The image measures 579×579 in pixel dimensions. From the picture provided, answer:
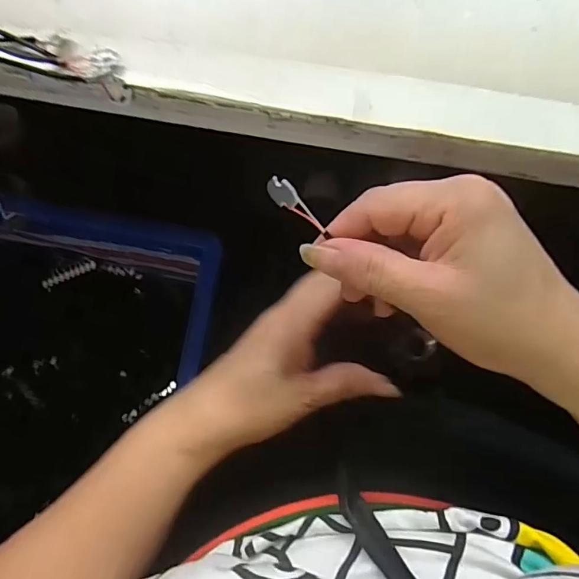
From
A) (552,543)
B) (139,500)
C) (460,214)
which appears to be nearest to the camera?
(460,214)

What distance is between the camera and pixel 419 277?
18.0cm

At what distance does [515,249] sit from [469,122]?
0.085m

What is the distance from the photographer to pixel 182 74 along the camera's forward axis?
9.57 inches

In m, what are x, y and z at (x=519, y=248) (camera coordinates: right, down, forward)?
(0.086, -0.015, 0.175)

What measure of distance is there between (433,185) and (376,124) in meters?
0.061

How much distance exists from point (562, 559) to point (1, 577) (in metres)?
0.292

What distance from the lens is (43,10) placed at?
0.825ft

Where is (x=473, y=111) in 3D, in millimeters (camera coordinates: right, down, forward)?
(90, -87, 229)

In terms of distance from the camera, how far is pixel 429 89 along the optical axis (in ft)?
0.776

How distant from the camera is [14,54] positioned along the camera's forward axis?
25.0 cm

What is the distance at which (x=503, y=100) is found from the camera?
0.748ft

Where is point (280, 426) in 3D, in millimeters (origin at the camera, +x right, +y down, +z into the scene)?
(-5, 74, 253)

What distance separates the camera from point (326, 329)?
257 millimetres

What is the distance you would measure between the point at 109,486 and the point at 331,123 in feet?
0.752

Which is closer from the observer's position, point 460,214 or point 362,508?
point 460,214

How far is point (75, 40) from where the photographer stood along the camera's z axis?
248 millimetres

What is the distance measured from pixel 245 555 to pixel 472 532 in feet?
0.369

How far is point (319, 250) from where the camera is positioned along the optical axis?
20.0 cm

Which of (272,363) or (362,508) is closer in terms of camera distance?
(362,508)

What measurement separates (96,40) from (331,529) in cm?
28.1

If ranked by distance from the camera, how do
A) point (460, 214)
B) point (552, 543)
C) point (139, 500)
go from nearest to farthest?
point (460, 214)
point (552, 543)
point (139, 500)

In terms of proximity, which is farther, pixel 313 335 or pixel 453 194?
pixel 313 335
